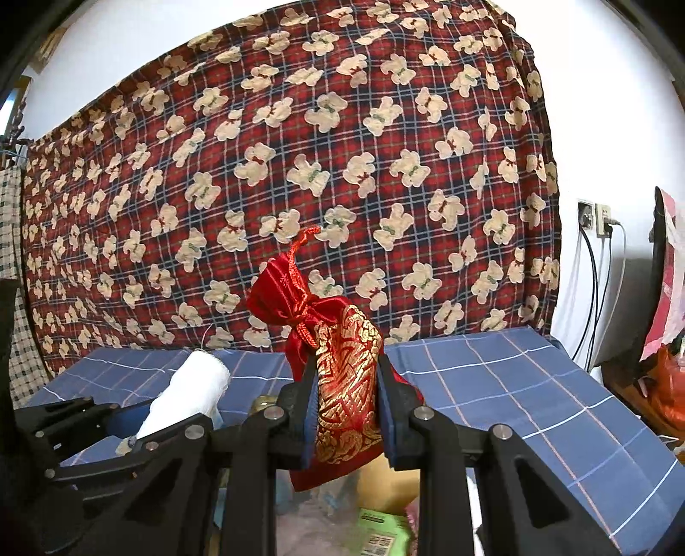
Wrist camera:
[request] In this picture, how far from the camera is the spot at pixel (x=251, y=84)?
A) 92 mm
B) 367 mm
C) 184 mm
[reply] B
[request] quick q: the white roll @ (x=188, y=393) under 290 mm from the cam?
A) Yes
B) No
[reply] A
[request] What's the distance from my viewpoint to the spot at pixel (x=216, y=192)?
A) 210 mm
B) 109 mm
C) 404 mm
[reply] C
